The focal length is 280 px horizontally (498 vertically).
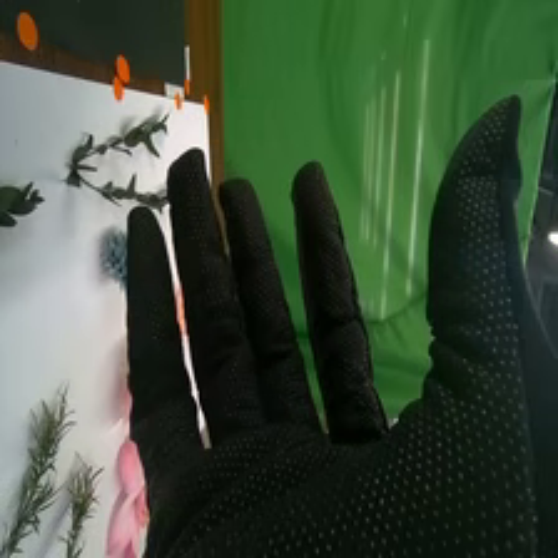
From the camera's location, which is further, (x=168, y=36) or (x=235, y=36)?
(x=235, y=36)

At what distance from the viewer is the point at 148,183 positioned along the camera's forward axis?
32.2 centimetres

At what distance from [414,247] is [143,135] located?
517 millimetres

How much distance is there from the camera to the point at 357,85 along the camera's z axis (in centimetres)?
54.1

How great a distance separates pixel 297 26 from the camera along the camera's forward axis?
1.714 ft

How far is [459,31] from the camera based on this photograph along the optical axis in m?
0.521

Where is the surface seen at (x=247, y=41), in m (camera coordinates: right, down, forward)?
(-0.064, -0.250, 0.528)

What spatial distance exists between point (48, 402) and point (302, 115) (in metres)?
0.463

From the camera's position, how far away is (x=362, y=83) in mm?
541

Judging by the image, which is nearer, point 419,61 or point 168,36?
point 168,36

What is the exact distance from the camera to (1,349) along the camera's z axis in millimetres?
185

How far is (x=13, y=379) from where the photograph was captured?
19.2cm

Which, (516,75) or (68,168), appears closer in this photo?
(68,168)

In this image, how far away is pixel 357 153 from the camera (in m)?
0.563

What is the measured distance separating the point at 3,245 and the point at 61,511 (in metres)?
0.129

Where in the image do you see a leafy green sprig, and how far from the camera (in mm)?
(83, 158), 238 mm

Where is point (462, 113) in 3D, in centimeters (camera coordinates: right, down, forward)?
(34.9, -17.9, 54.1)

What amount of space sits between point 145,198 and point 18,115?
5.16 inches
